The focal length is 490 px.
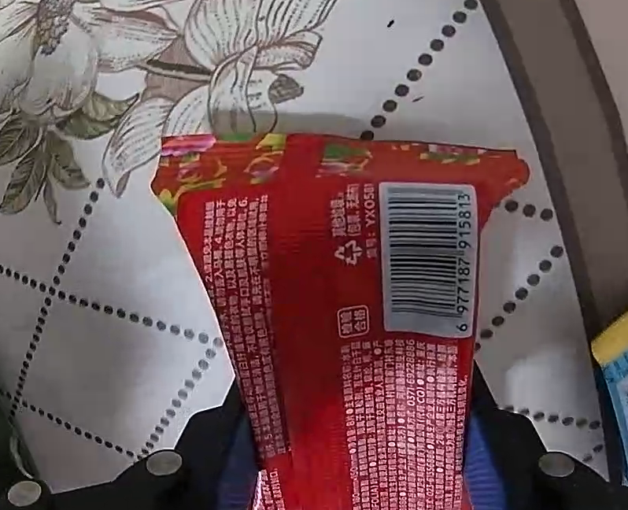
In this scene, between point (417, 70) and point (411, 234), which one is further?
point (417, 70)

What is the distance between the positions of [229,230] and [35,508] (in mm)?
64

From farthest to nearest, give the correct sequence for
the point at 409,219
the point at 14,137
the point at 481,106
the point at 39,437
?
1. the point at 39,437
2. the point at 14,137
3. the point at 481,106
4. the point at 409,219

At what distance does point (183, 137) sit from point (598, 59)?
0.356ft

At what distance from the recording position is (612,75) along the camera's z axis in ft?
0.33

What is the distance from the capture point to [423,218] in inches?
3.43

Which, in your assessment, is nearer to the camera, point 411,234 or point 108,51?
point 411,234

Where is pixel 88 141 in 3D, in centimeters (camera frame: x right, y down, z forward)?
(-6.8, -3.4, 13.2)

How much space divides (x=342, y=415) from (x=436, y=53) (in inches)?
3.43

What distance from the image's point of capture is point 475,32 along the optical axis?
0.346 ft

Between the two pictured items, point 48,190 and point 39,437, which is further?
point 39,437

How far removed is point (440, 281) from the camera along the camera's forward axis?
0.09 m

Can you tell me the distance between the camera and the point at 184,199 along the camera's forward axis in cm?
9.7

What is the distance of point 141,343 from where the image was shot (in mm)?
144

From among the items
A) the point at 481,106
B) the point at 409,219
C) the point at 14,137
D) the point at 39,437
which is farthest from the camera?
the point at 39,437

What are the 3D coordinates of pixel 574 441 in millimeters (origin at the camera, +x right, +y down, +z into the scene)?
(77, 57, 123)

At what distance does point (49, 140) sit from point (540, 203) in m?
0.14

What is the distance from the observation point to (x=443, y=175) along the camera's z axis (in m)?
0.09

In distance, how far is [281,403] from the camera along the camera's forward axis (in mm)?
99

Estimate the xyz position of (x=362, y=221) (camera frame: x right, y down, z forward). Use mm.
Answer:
(9, -6, 89)

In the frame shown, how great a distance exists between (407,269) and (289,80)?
6.0 cm

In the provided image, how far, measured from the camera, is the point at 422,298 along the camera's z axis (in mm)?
89

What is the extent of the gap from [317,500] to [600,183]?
10.5cm
